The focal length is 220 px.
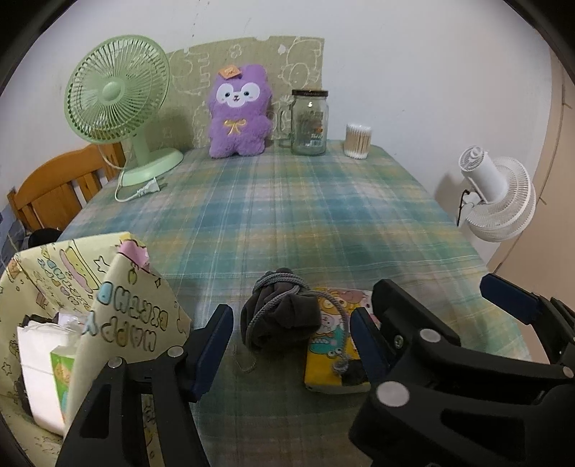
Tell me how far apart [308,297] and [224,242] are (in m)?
0.14

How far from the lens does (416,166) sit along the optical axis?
56.6 cm

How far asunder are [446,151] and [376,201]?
500mm

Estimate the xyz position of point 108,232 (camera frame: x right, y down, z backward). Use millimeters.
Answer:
(-280, -29, -256)

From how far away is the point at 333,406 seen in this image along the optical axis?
0.12 meters

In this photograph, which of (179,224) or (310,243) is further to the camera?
(179,224)

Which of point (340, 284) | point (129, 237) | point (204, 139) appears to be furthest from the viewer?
point (204, 139)

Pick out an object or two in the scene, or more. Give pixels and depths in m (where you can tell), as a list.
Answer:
- white fan (498, 201)
- green desk fan (119, 97)
- yellow cartoon tissue pack (332, 345): 0.130 m
- purple plush toy (239, 111): 0.367 m
- cotton-swab tub (358, 141): 0.407 m
- dark grey drawstring pouch (280, 316): 0.127 m

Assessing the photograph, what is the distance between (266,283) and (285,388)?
7.6cm

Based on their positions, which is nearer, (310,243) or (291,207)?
(310,243)

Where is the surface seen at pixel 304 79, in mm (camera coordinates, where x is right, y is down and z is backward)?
(35, -404, -402)

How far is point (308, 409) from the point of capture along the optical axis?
12.1cm

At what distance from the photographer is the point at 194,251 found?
22.8cm

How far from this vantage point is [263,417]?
116 mm

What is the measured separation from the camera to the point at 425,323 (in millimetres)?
63

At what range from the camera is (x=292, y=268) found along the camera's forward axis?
0.21 m

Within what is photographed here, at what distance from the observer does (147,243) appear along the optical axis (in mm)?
238

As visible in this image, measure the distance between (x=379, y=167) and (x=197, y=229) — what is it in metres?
0.36
